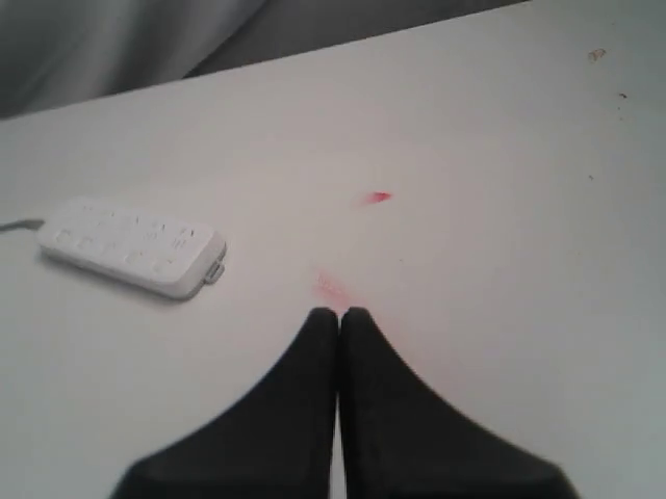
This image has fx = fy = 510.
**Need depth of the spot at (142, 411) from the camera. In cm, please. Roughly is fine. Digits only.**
40

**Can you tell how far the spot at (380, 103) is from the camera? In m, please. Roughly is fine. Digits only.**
0.57

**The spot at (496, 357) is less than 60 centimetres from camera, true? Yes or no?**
Yes

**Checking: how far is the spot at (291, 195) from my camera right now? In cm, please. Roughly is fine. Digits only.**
51

